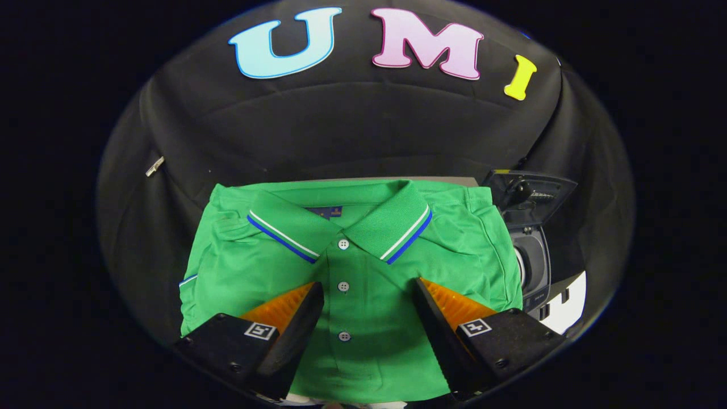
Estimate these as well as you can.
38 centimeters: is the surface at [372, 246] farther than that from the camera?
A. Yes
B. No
B
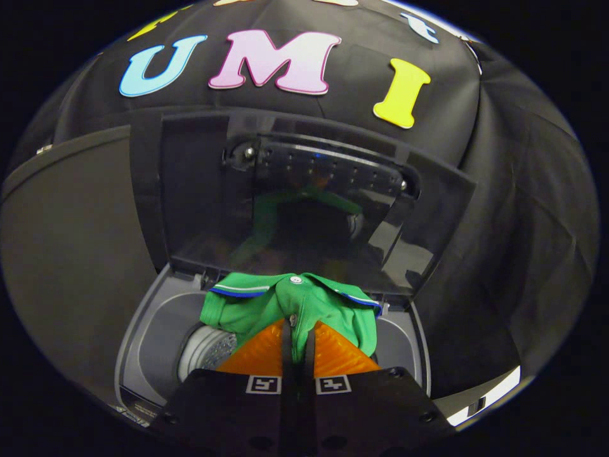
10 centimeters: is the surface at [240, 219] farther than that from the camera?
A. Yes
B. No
A
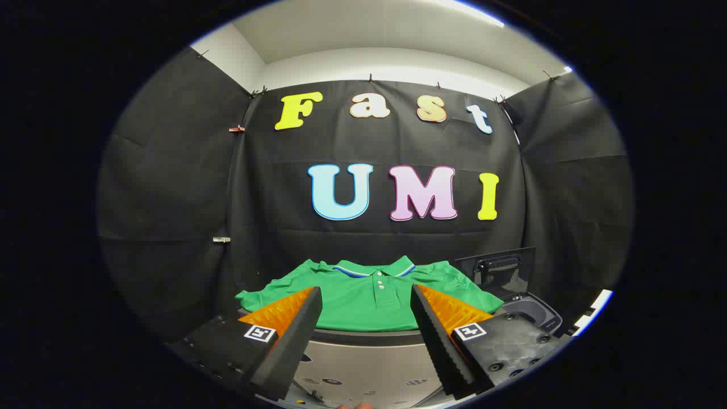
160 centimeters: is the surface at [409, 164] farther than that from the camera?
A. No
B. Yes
A
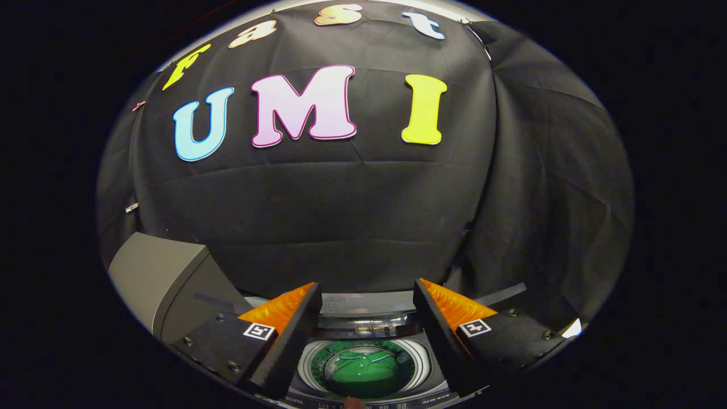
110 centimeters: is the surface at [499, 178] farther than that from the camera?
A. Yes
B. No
B
